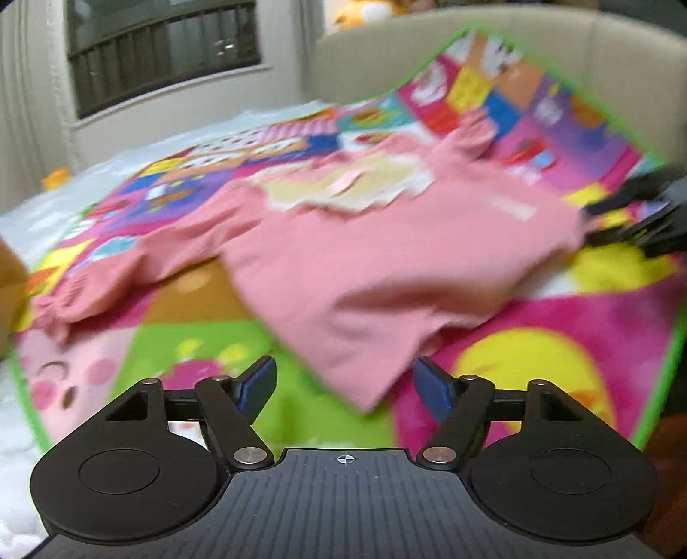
Input: Which of the two, the point at x=582, y=235 or the point at x=382, y=346, is further from the camera?
Output: the point at x=582, y=235
Input: Which is nearer to the camera, would you say: the point at x=192, y=102 or the point at x=258, y=424?
Output: the point at x=258, y=424
Input: Can you tell how far the point at x=485, y=400 is from the camera? Round it.
Output: 0.08 metres
Input: What distance separates the point at x=501, y=152 from the camera? Round it.
Output: 0.50 metres
Input: In this image, is the point at x=518, y=75 over 0.96 metres away from the camera? (yes/no)
Output: no
